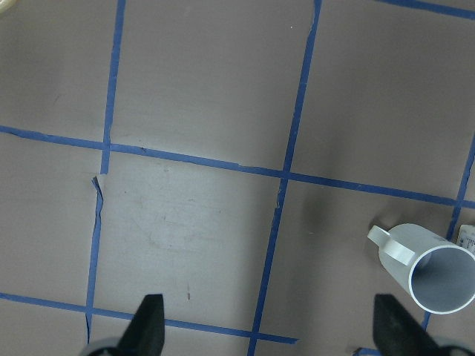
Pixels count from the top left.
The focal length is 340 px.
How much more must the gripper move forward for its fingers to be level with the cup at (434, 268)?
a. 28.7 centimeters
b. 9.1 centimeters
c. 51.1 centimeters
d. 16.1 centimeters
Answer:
a
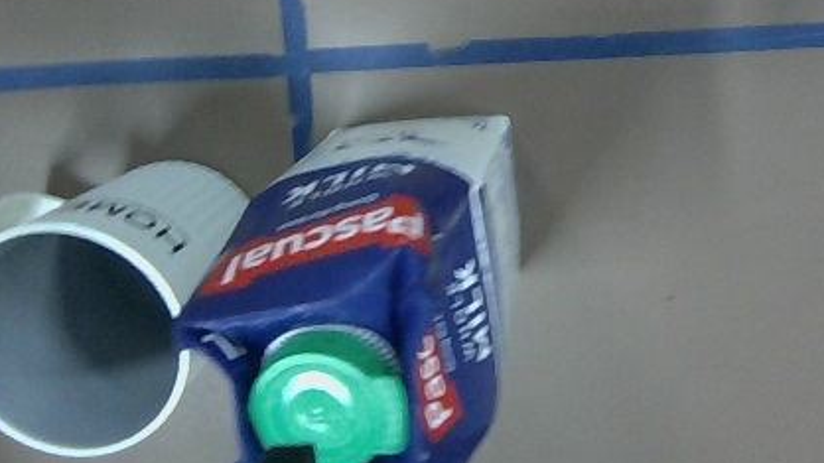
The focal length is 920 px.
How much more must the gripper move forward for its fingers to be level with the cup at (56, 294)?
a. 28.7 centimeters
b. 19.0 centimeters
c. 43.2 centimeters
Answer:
b
